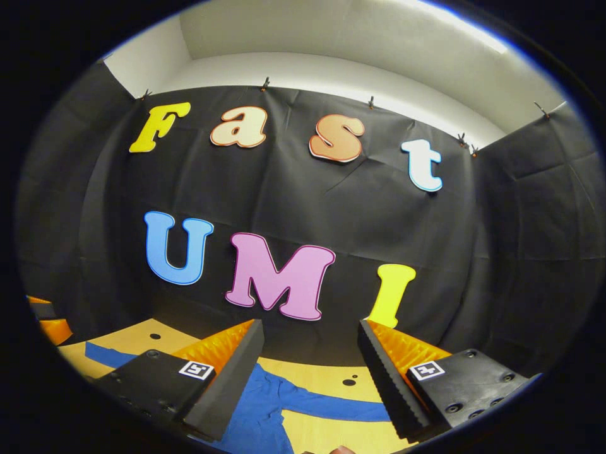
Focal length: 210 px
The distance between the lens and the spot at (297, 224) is 23.4 inches.
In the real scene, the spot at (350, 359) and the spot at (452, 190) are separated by 33.2 inches, point to point.
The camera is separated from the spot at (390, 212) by 23.0 inches.
